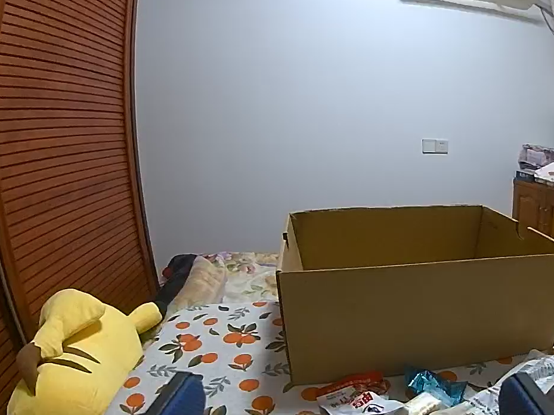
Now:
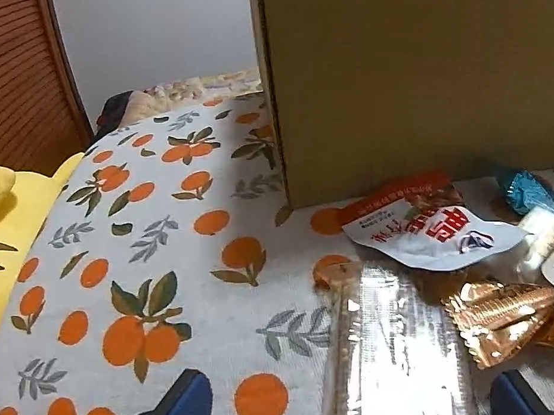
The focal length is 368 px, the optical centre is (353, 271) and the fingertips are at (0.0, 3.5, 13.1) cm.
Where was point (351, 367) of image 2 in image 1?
out of view
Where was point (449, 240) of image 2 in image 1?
[359, 407]
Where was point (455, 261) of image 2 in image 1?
out of view
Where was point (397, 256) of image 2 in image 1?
[333, 413]
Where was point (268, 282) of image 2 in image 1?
out of view
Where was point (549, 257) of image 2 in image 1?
out of view
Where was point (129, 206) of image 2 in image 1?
[201, 364]
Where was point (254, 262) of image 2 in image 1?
[268, 408]
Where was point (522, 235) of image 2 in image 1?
[399, 407]
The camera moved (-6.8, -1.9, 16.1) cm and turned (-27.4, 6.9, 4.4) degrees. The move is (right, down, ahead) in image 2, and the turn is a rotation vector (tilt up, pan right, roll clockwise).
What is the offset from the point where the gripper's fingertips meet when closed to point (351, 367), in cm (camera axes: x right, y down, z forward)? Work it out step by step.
Same point in image 1: out of view, so can't triangulate
Estimated depth ≈ 11.2 cm
Right of the camera = (x - centre x) × depth / focal length = (351 - 353) × 11.2 / 368 = -0.1 cm
Down from the camera = (y - centre y) × depth / focal length = (367 - 271) × 11.2 / 368 = 2.9 cm
Offset = (right, down, depth) - fingertips = (-0.1, 2.9, 11.2) - (0.0, 3.5, 13.1) = (-0.1, -0.6, -1.9) cm
Would closing now pinch that exact spot? yes
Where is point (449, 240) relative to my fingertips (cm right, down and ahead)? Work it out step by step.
Same point in image 1: (359, 407)
Lens distortion: small
Corrected for the turn = (359, 407) rotated by (27.4, -6.9, -4.4) degrees = (318, 226)
Parallax in x = 318 - 449 = -131 px
Pixels from centre = 318 - 353 = -35 px
Depth = (focal length × move right - pixels from centre × move ahead) / parallax = (368 × (-6.8) - (-35) × 16.1) / (-131) = (-2502.4 - (-563.5)) / (-131) = -1938.9 / (-131) = 14.8 cm
Right of the camera = (x - centre x) × depth / focal length = (449 - 353) × 14.8 / 368 = 3.9 cm
Down from the camera = (y - centre y) × depth / focal length = (240 - 271) × 14.8 / 368 = -1.2 cm
Offset = (right, down, depth) - fingertips = (3.9, -1.2, 14.8) - (0.0, 3.5, 13.1) = (3.9, -4.7, 1.7) cm
Would closing now pinch that exact spot? no
